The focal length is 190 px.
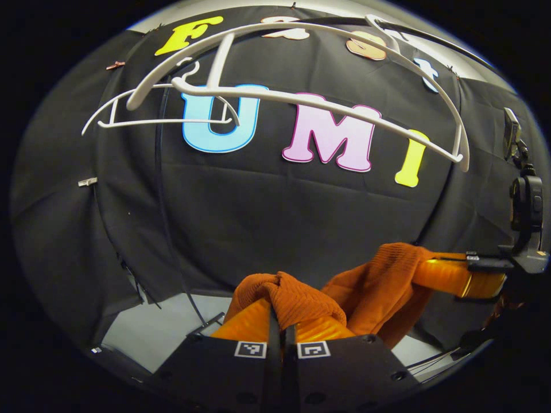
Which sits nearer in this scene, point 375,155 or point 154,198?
point 375,155

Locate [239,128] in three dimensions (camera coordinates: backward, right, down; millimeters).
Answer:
(-584, -128, -313)

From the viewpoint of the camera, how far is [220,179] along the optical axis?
2.142ft

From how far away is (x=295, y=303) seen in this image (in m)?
0.104

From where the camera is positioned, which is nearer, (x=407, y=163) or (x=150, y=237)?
(x=407, y=163)

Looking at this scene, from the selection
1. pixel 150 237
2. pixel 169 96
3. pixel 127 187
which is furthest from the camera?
pixel 150 237

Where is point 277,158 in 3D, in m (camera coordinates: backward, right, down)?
(-0.619, 0.006, -0.192)

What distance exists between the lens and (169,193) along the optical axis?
67.4 cm

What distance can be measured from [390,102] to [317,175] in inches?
18.60

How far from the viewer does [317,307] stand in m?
0.102

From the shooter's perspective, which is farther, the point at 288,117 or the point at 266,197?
the point at 266,197

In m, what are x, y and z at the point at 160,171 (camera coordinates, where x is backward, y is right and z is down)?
(-0.423, -0.315, -0.109)

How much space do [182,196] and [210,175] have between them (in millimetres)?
166

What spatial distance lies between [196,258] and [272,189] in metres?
0.545

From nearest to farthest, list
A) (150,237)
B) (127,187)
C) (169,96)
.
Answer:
(169,96)
(127,187)
(150,237)

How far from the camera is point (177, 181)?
655mm

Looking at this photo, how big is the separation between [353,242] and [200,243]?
2.252ft

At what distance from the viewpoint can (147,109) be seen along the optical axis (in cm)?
52.7

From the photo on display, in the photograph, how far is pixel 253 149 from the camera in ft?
1.997

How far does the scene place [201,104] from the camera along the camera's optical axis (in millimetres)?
546

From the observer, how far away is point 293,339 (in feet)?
0.233

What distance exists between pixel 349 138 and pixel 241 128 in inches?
14.92

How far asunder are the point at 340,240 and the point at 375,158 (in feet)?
1.344
